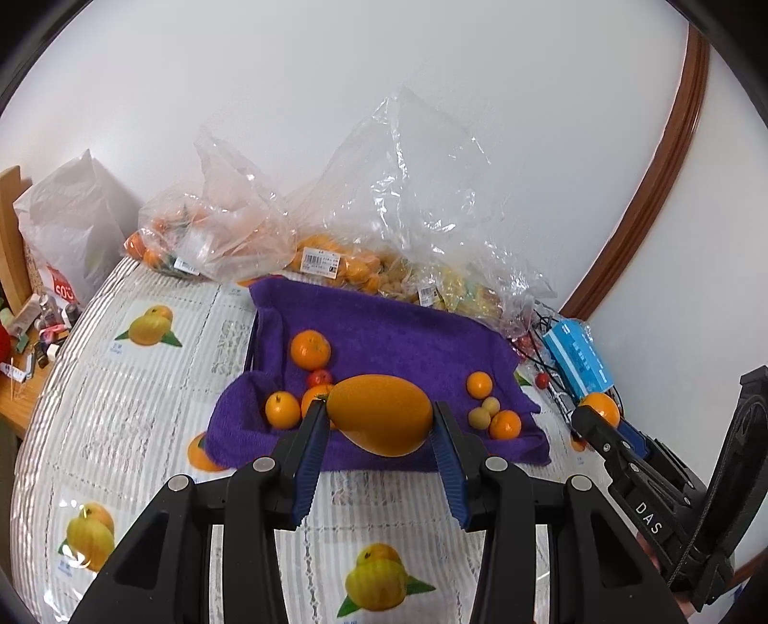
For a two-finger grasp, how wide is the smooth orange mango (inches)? About 1.6 in, judging by the image.
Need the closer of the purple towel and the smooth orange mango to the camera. The smooth orange mango, by the look of it.
